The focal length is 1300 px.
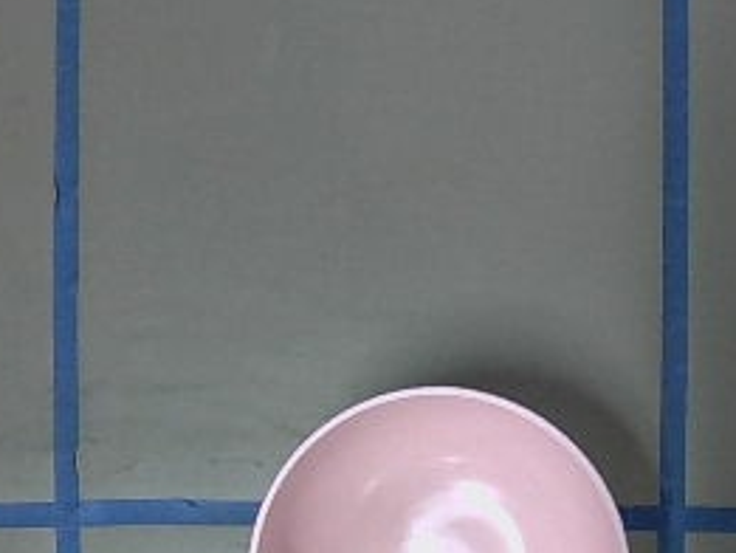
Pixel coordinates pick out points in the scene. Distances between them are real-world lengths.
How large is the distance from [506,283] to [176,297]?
5.19 inches

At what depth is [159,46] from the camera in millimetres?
544

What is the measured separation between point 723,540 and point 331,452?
0.504 feet

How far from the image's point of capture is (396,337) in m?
0.515

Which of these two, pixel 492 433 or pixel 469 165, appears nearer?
pixel 492 433

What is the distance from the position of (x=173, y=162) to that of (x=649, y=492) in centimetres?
22.9

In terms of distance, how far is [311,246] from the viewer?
0.525 metres

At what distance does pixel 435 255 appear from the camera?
0.515 m

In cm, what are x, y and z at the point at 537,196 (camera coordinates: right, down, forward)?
(6.6, -3.1, 51.0)

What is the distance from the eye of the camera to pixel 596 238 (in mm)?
504

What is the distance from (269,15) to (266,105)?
0.116 ft

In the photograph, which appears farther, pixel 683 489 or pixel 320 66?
pixel 320 66

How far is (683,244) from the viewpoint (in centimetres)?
49.7

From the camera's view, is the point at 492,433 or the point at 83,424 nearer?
the point at 492,433

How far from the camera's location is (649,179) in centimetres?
50.2

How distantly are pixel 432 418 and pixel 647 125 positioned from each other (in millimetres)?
142

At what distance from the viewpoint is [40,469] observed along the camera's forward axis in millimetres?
537

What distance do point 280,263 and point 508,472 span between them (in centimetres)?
12.4

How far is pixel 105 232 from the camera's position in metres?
0.541

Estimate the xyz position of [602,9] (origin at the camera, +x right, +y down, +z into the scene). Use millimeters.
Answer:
(91, -103, 512)

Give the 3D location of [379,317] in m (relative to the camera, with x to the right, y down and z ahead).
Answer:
(0.005, 0.016, 0.517)
